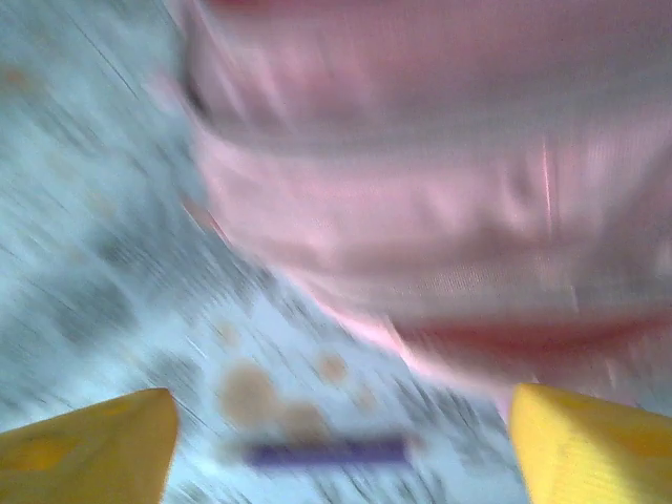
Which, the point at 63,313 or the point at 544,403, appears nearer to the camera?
the point at 544,403

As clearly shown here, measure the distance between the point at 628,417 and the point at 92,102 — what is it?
41.7 cm

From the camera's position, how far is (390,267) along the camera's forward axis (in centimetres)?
25.0

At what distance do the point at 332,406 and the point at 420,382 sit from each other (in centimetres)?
5.4

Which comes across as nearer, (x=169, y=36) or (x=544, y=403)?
(x=544, y=403)

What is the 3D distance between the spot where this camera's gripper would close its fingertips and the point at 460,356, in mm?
157

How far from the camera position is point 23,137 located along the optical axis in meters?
0.36

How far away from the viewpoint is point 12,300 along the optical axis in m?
0.32

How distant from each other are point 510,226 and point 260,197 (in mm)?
158

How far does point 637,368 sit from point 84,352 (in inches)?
13.86

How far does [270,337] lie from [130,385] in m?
0.11

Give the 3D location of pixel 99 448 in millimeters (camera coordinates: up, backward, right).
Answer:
(-32, -66, -39)

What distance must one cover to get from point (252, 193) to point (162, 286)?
0.310ft

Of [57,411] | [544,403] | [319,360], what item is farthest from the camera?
[57,411]

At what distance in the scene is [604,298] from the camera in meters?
0.22

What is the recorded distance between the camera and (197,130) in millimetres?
313

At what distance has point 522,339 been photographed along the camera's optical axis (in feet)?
0.74

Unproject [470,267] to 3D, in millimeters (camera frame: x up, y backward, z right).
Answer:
(-9, -237, 76)

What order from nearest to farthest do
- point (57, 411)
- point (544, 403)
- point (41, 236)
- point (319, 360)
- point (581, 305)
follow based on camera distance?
point (544, 403), point (581, 305), point (319, 360), point (57, 411), point (41, 236)

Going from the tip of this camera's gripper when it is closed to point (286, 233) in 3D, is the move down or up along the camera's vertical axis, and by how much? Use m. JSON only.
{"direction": "up", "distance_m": 0.047}

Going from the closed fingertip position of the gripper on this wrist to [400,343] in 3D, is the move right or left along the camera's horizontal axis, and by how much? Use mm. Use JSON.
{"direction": "right", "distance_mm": 35}

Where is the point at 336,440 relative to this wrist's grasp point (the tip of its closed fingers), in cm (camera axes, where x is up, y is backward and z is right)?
(-7.5, -14.6, -0.3)

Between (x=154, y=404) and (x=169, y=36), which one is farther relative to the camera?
(x=169, y=36)

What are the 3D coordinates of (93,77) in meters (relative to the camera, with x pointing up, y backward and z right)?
(0.154, -0.359, -0.217)

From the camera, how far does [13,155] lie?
36.2 cm

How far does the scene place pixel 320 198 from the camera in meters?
0.26

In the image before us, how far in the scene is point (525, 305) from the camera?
22.7cm
